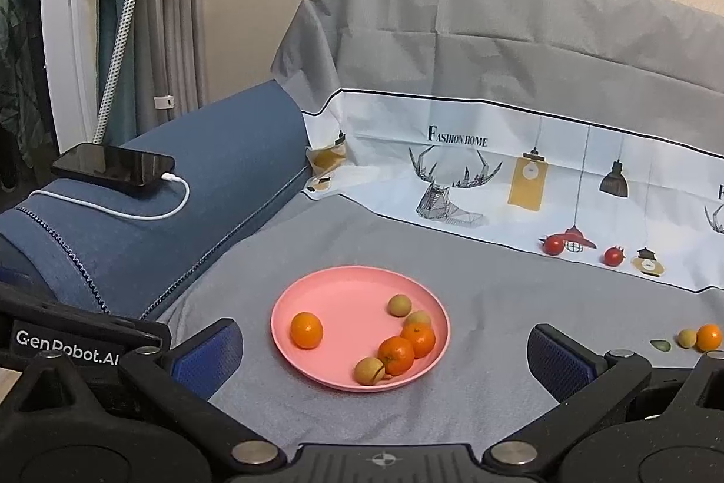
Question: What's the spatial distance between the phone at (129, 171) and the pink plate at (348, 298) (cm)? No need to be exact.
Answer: 31

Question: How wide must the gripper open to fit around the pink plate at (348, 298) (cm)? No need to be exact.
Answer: 20

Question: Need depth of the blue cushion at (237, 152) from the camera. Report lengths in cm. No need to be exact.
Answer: 62

